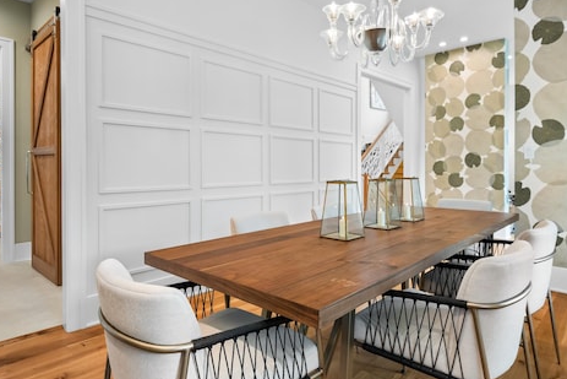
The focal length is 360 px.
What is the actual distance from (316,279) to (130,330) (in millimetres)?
510

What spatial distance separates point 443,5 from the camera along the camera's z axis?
401cm

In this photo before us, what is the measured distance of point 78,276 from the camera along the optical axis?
7.89 feet

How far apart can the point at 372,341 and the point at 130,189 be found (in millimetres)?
2018

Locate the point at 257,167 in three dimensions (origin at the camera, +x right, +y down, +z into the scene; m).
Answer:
(-0.24, -0.21, 3.55)

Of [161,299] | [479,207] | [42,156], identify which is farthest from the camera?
[42,156]

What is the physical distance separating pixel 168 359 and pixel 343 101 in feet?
13.3

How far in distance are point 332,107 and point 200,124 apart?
6.13 feet

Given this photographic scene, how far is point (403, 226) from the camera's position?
198 centimetres

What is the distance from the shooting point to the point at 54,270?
10.8ft

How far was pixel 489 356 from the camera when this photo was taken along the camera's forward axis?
1116 mm

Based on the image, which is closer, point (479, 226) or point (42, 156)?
point (479, 226)

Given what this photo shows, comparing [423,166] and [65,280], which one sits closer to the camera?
[65,280]

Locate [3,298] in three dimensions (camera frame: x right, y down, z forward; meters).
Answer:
(-2.18, 0.85, 2.93)

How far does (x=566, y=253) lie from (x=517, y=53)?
184 centimetres

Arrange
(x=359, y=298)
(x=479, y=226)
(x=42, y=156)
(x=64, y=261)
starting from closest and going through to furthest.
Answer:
(x=359, y=298) → (x=479, y=226) → (x=64, y=261) → (x=42, y=156)

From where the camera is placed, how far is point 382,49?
2230mm

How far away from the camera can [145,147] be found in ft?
8.96

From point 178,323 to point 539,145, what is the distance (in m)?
3.49

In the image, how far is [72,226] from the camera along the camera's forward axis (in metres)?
2.37

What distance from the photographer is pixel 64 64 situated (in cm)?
235

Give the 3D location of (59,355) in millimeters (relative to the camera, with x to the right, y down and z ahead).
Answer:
(-1241, 919, 2075)

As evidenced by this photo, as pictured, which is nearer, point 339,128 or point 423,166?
point 339,128
